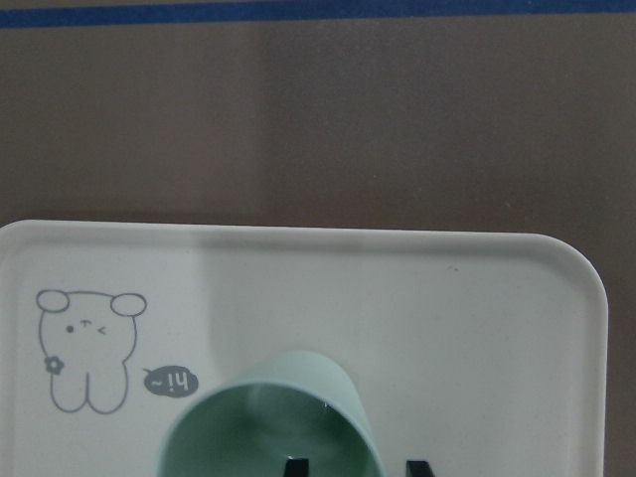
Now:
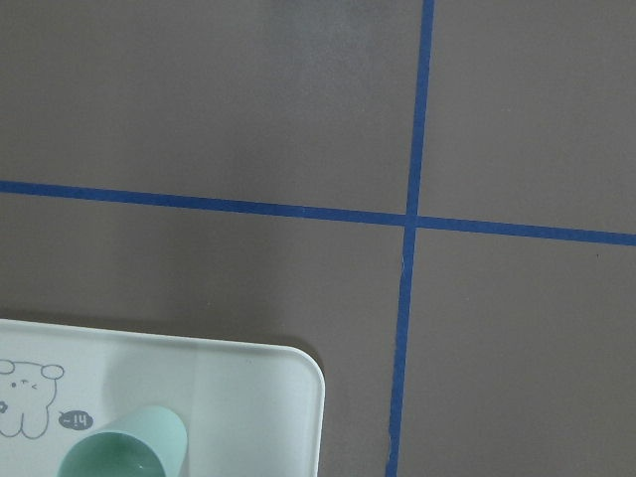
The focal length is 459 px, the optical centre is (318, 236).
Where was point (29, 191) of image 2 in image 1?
[71, 19]
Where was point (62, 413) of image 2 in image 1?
[148, 372]
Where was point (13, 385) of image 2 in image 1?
[69, 329]
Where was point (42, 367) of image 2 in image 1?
[112, 298]
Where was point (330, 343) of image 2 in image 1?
[597, 229]
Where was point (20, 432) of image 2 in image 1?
[86, 405]
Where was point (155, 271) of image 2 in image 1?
[280, 129]
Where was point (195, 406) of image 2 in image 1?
[366, 351]
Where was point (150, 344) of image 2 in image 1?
[283, 249]
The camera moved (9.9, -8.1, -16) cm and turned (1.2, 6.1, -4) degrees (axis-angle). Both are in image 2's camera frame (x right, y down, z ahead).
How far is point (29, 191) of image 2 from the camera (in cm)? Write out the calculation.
Same point in image 1: (71, 19)
Lens distortion: small
Without the rotation = (71, 19) rotated by (-1.2, -6.1, 4) degrees = (24, -2)
Shift in y = -2 − 191 = -193 px
Pixels from centre = -2 − 236 = -238 px
Depth = (focal length × move down − pixels from centre × move ahead) / shift = (459 × (-8.1) − (-238) × (-16)) / (-193) = (-3717.9 − 3808) / (-193) = -7525.9 / (-193) = 39.0 cm
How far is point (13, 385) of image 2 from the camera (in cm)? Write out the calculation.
Same point in image 1: (69, 329)
Lens distortion: small
Without the rotation = (69, 329) rotated by (-1.2, -6.1, 4) degrees = (-7, 325)
Shift in y = 325 − 385 = -60 px
Pixels from centre = 325 − 236 = 89 px
Depth = (focal length × move down − pixels from centre × move ahead) / shift = (459 × (-8.1) − 89 × (-16)) / (-60) = (-3717.9 − (-1424)) / (-60) = -2293.9 / (-60) = 38.2 cm
